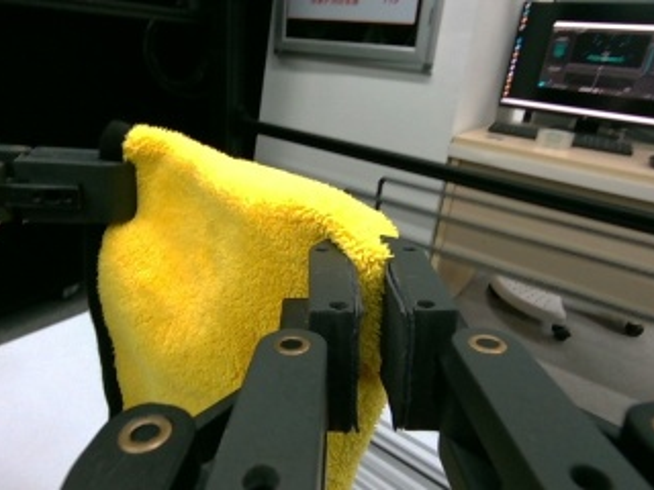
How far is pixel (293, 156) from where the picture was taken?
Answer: 1.72 metres.
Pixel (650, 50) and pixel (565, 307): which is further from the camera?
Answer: Pixel (565, 307).
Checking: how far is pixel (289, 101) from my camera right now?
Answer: 1.71 metres.
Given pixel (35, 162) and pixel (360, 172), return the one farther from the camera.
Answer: Pixel (360, 172).
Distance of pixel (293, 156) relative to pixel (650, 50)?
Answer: 1.21 metres.
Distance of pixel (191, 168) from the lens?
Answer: 0.17 metres.
